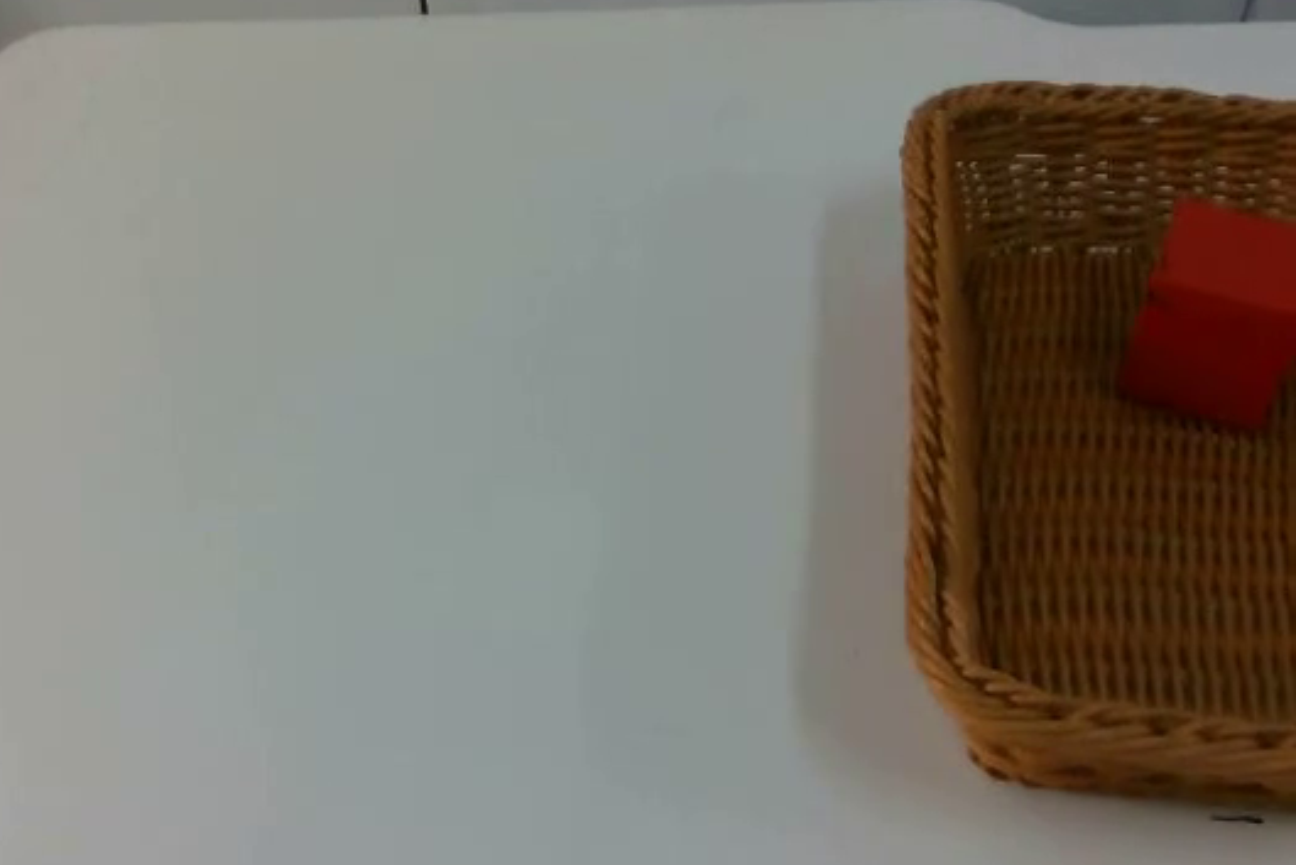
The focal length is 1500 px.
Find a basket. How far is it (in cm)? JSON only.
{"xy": [929, 454], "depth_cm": 44.9}
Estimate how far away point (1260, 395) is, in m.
0.495
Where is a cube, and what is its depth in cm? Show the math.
Pixel: (1211, 319)
Edge pixels: (1194, 420), (1246, 211)
Span in pixels = √((1246 - 1194)² + (420 - 211)²) = 215 px
Real span ≈ 7.0 cm
Depth = focal length × real span / span in pixels = 1500 × 7.0 / 215 = 48.8 cm
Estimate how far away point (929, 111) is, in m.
0.555
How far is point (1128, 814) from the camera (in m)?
0.439
